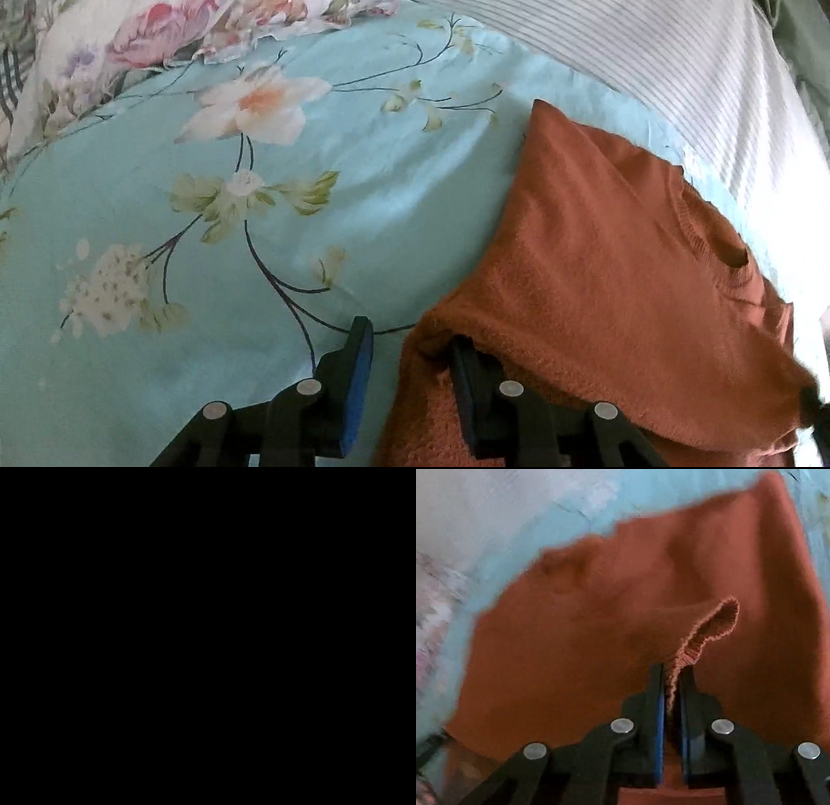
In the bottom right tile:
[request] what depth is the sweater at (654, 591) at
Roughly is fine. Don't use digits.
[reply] Eight inches
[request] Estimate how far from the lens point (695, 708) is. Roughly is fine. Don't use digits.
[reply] Three inches
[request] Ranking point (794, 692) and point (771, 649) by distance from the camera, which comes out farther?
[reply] Point (771, 649)
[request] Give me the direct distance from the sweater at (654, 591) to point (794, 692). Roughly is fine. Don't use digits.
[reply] Five inches
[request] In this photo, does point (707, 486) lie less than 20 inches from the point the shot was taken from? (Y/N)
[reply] Y
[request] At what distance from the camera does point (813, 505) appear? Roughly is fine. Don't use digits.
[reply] Six inches
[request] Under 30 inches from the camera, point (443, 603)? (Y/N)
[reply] Y
